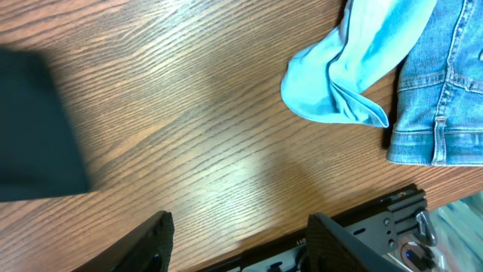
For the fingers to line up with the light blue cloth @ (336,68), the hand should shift nine centimetres right.
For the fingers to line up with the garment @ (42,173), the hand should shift twenty-one centimetres left.
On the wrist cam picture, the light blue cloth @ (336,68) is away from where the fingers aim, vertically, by three centimetres up.
